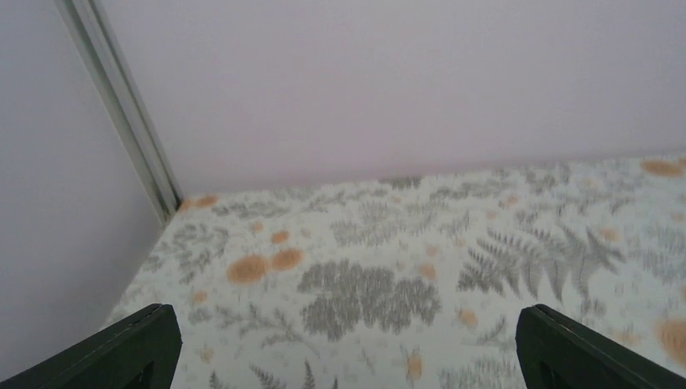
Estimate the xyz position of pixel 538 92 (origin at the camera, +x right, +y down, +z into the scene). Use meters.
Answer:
(0.232, -0.121, 0.429)

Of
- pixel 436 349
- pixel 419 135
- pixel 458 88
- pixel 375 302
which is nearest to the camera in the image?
pixel 436 349

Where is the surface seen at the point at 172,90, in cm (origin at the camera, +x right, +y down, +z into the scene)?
(-20.8, -12.7, 44.1)

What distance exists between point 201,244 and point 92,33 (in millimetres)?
255

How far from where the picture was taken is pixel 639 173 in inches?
16.88

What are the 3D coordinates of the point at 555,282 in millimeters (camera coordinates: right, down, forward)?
(183, 76, 311)

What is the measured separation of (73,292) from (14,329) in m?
0.061

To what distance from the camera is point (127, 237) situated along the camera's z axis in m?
0.439

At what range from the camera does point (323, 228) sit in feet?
1.345

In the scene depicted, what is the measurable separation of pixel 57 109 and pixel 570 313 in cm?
49.8

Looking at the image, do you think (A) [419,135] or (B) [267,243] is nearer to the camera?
(B) [267,243]

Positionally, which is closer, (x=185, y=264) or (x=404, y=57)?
(x=185, y=264)

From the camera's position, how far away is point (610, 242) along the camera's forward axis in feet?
1.124

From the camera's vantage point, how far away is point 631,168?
0.439 meters

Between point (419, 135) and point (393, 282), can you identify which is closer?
point (393, 282)

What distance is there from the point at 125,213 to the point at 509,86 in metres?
0.485

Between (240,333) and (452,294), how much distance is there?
18.3 cm

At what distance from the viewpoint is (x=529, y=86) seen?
425mm

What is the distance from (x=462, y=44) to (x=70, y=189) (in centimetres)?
43.9

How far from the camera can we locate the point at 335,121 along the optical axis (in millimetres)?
456

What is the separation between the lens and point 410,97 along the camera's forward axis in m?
0.437

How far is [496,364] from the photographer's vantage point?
0.845ft

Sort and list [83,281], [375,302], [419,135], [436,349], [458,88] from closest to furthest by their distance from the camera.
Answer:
1. [436,349]
2. [375,302]
3. [83,281]
4. [458,88]
5. [419,135]
